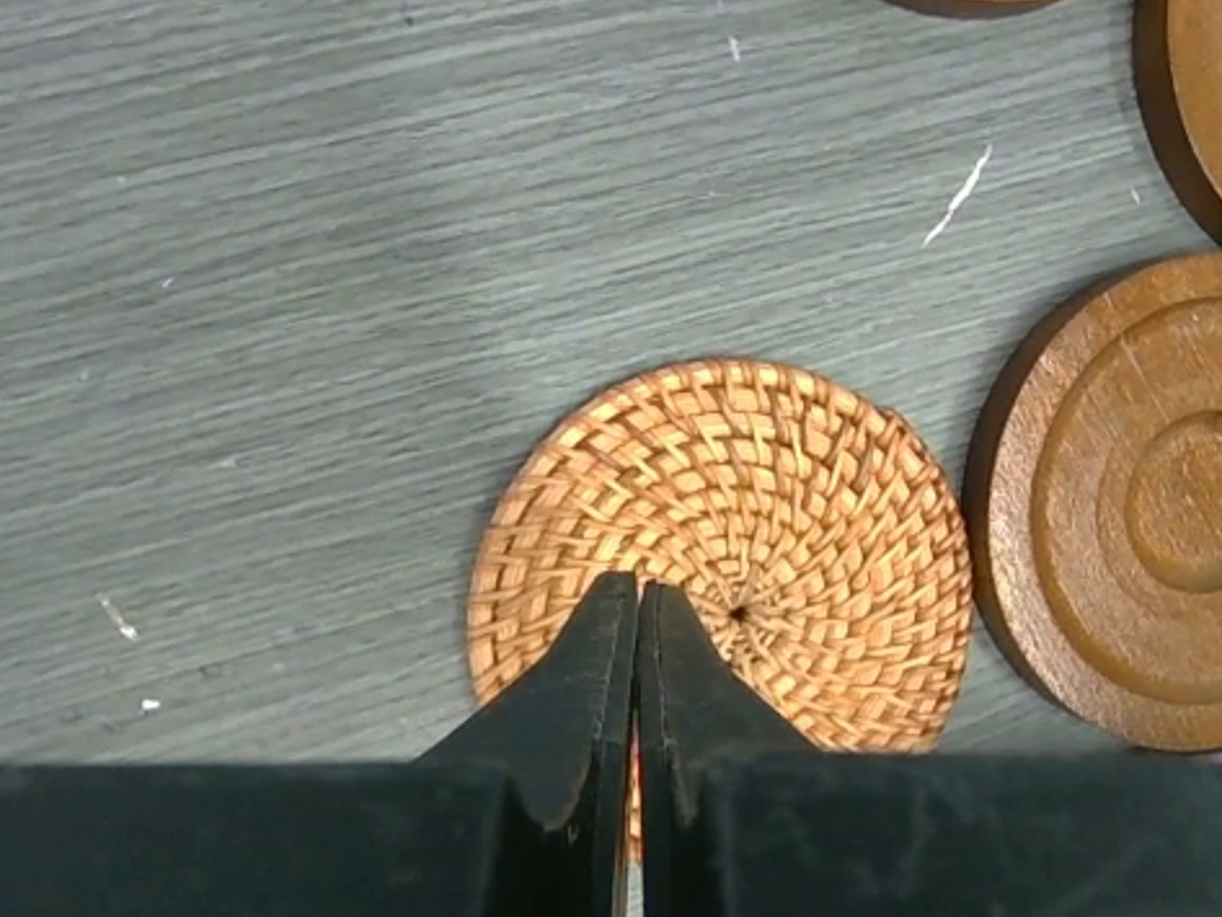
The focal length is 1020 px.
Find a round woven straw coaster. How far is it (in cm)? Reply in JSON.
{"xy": [745, 484], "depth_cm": 20.5}
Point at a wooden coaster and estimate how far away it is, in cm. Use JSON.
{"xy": [1194, 466], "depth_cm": 22.3}
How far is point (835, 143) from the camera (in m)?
0.205
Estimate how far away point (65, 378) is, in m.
0.182
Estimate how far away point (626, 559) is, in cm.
20.0
